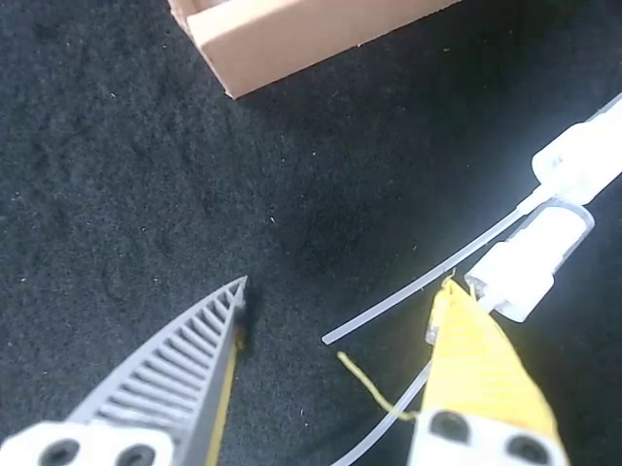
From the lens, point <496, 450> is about 0.072 m away.
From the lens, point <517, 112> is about 0.166 m away.
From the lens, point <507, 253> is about 0.151 m away.
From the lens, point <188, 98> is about 0.173 m away.
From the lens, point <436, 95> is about 0.168 m away.
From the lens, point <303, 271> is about 0.168 m away.
